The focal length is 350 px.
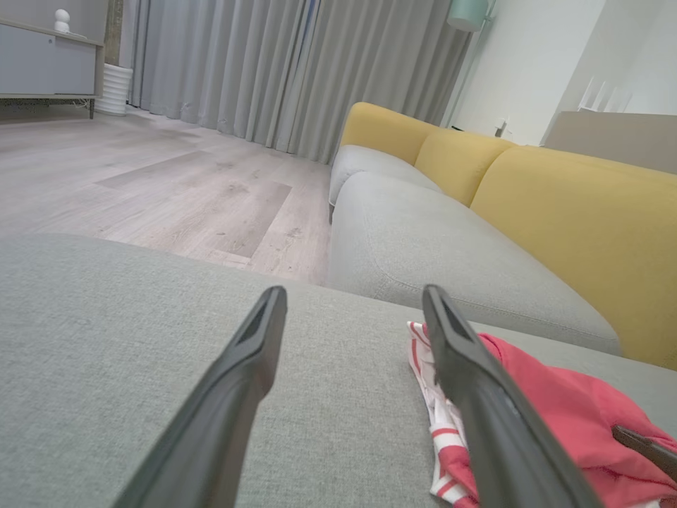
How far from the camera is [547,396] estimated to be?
0.25m

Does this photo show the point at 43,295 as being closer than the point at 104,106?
Yes

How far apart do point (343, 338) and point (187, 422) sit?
0.824 ft

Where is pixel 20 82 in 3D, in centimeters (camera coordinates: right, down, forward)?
(-162.9, -87.7, 177.1)

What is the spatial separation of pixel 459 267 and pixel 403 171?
1386mm

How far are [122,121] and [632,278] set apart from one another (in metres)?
3.16

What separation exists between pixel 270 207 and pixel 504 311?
1.42 meters

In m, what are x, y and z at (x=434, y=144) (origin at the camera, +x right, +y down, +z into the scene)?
(0.665, -0.764, 2.407)

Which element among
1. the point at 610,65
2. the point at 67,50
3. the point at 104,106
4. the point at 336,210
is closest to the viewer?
the point at 336,210

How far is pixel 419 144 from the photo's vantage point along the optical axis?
267.9 centimetres

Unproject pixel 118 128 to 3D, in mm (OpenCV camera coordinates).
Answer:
(-1509, -864, 2415)

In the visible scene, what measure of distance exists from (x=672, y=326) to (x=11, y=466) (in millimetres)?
923

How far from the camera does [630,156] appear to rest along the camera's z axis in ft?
3.85

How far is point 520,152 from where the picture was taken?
140.5cm

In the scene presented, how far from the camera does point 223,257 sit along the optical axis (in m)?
1.18

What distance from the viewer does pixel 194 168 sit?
2061 millimetres

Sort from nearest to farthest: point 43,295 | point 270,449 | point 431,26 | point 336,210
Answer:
point 270,449 < point 43,295 < point 336,210 < point 431,26

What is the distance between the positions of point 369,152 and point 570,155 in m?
1.39

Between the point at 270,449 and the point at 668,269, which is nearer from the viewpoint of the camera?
the point at 270,449

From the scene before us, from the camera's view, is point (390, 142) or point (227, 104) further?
point (227, 104)

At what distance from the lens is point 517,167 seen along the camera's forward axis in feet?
4.36

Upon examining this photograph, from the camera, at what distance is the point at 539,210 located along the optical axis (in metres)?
1.11

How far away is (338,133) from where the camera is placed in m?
3.52
